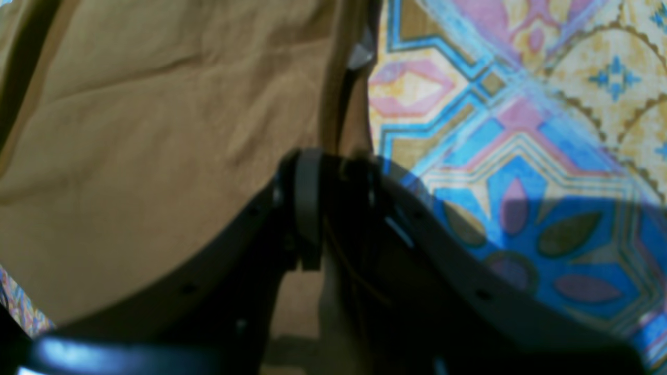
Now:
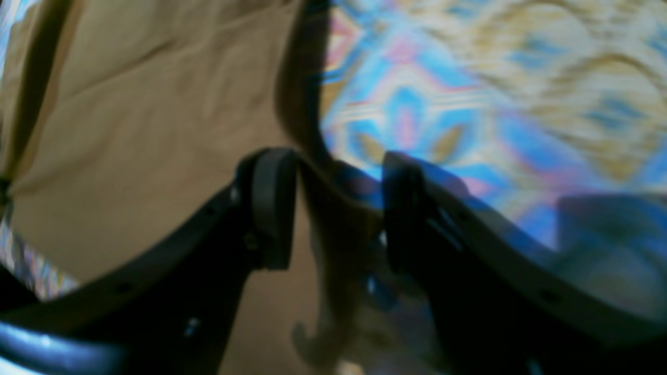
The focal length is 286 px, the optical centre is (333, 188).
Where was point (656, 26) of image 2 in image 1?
out of view
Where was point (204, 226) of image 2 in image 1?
on the gripper
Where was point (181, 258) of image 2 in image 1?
on the gripper
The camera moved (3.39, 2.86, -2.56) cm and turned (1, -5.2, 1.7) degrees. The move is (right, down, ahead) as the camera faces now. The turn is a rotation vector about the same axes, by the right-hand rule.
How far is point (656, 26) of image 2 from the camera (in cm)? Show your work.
In image 1: out of view, so can't triangulate
Depth by eye ≈ 8.0 cm
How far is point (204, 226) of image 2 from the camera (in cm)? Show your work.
In image 1: it moves with the camera, so can't triangulate
Depth by eye ≈ 7.4 cm
